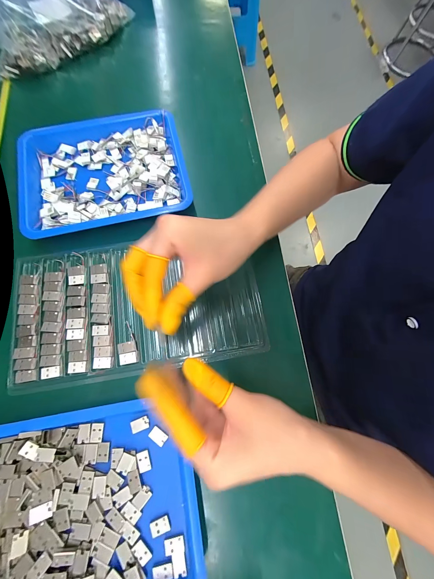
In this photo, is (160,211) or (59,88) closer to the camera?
(160,211)

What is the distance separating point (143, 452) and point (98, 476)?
4.5 centimetres

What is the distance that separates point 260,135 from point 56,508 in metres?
1.582

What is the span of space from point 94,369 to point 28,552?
160mm

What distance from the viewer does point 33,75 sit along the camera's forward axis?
0.386m

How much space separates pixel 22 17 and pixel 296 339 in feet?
2.057

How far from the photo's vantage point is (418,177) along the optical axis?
205 millimetres

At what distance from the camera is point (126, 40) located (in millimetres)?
423

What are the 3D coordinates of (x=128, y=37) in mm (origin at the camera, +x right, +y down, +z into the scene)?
(-163, -465, 427)

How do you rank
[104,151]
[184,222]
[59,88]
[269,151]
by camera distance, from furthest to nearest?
[269,151], [59,88], [104,151], [184,222]

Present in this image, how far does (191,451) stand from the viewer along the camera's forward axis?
161mm

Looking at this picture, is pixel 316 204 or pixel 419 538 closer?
pixel 419 538

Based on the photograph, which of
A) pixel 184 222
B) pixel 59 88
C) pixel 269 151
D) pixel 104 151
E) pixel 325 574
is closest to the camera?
pixel 184 222

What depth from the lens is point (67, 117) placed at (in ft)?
1.454

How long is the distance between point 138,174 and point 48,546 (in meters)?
0.415

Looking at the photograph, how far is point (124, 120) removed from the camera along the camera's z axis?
0.335m

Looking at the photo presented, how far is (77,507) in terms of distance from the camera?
0.713 ft

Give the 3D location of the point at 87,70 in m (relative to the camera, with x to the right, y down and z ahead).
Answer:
(-0.231, -0.391, 0.414)

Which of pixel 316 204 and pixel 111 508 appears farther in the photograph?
pixel 316 204

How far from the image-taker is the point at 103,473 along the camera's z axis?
0.230 metres

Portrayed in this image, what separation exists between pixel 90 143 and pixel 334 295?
1.374ft

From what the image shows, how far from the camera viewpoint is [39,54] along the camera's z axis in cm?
37.2

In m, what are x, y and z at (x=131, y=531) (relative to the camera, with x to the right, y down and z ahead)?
(-0.081, 0.229, 0.219)
